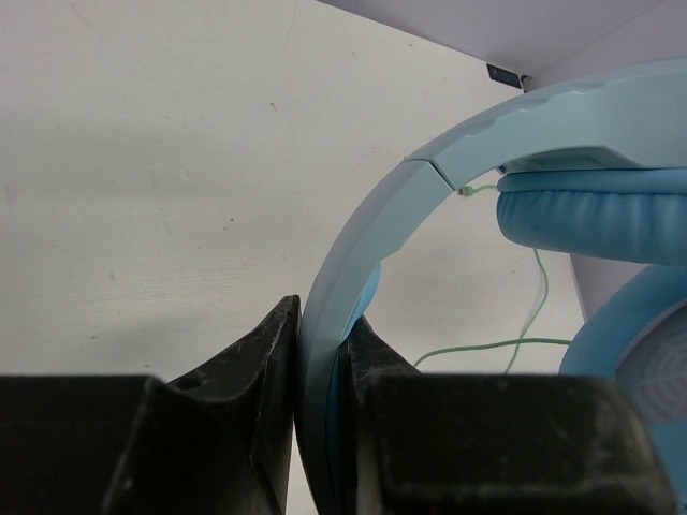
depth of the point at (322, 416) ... 0.106 m
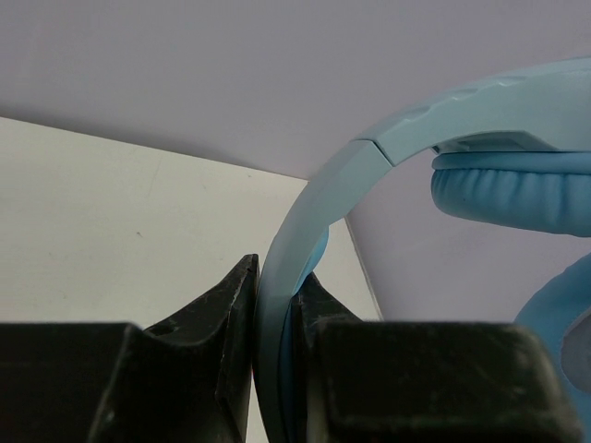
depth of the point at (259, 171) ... 0.838 m
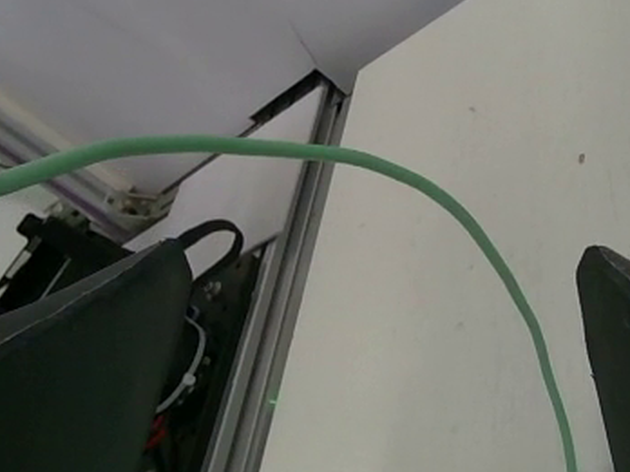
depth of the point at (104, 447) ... 0.118 m
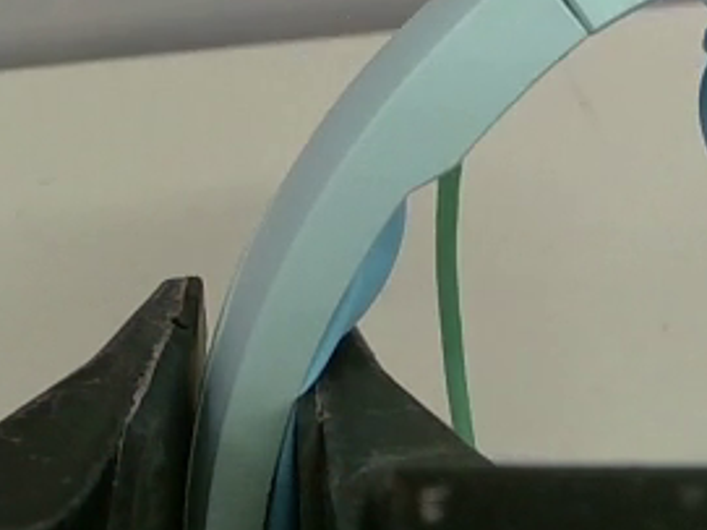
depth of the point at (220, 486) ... 0.106 m
